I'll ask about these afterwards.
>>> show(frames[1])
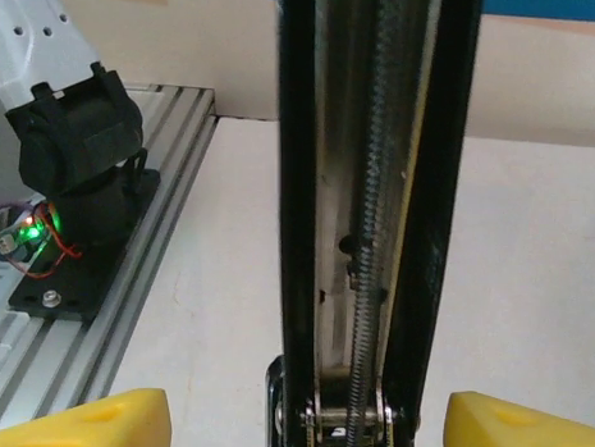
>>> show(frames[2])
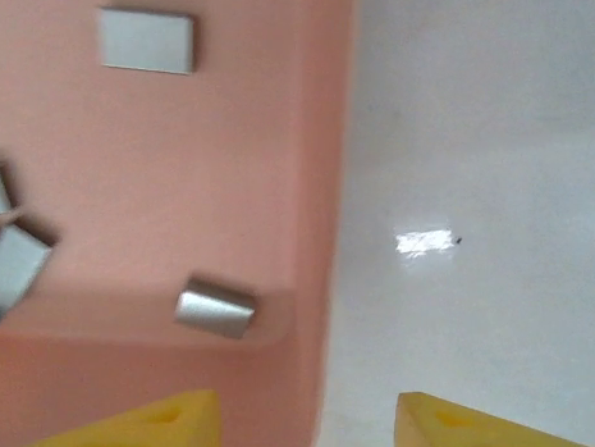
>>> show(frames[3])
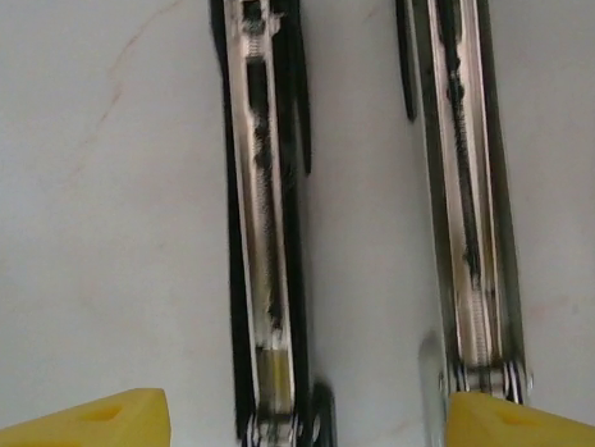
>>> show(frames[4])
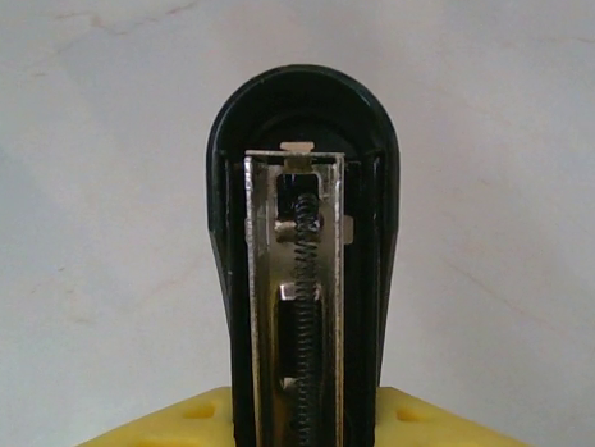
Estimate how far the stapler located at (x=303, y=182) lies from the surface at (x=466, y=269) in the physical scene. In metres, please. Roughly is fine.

0.13 m

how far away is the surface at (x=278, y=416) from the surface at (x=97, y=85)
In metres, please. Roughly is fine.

0.28 m

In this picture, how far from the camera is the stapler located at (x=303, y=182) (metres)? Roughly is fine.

0.07 m

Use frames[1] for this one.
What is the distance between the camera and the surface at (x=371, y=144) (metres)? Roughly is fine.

0.06 m

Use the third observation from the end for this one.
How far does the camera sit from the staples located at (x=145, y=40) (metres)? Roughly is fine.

0.11 m

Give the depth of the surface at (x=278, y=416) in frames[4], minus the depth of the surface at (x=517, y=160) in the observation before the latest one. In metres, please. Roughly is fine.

-0.09 m

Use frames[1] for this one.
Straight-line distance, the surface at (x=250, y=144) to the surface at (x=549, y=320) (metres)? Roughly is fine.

0.37 m

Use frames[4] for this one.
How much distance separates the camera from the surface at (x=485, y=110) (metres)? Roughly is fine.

0.23 m

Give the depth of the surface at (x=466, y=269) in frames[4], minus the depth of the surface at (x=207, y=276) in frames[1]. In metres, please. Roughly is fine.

-0.25 m

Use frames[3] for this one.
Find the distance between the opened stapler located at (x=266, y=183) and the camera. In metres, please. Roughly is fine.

0.15 m

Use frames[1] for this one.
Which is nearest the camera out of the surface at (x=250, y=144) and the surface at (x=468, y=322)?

The surface at (x=468, y=322)

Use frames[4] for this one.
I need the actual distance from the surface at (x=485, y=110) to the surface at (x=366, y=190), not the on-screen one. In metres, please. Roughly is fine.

0.19 m

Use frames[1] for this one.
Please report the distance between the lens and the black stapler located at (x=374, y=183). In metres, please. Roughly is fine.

0.06 m

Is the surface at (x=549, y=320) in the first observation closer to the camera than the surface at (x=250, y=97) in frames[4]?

No

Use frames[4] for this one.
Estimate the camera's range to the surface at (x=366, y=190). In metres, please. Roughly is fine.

0.07 m

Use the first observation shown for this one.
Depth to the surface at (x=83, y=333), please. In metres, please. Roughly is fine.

0.38 m

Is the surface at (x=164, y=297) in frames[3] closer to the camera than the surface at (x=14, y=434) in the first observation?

No

